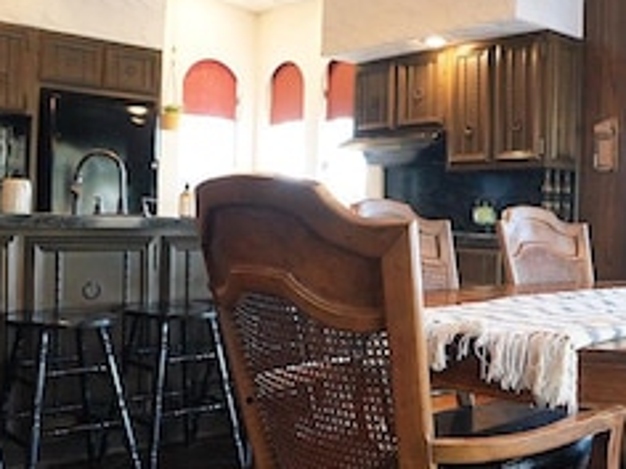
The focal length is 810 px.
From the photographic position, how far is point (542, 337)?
4.47ft

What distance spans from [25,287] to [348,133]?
172 inches

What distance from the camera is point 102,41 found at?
608 cm

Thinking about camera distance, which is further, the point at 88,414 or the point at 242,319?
the point at 88,414

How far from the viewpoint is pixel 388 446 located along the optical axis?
3.70 feet

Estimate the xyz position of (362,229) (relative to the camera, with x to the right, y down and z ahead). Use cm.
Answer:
(6, -1, 100)

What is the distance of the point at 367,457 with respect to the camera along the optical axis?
1.16 m

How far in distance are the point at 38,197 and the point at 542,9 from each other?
3.57 metres

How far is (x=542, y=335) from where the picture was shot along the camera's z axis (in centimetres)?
137

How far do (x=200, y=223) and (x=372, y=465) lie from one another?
1.44 ft

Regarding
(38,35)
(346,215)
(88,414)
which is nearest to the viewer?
(346,215)

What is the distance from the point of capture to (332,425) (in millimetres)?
1199

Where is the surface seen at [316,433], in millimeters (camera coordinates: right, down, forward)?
(12, 294, 1232)

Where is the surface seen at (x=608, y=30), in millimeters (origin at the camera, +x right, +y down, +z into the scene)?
(1899, -1310, 4964)

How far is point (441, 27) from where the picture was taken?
515 cm

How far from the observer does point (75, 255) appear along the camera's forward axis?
3411mm

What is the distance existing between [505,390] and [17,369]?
2.39 metres

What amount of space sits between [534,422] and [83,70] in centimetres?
469

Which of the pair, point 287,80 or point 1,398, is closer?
point 1,398

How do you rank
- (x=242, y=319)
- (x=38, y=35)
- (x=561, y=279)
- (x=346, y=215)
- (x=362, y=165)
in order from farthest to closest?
(x=362, y=165) > (x=38, y=35) > (x=561, y=279) > (x=242, y=319) > (x=346, y=215)

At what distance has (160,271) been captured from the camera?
367 centimetres

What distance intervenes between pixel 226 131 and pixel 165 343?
5.06 m

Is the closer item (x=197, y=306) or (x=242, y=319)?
(x=242, y=319)
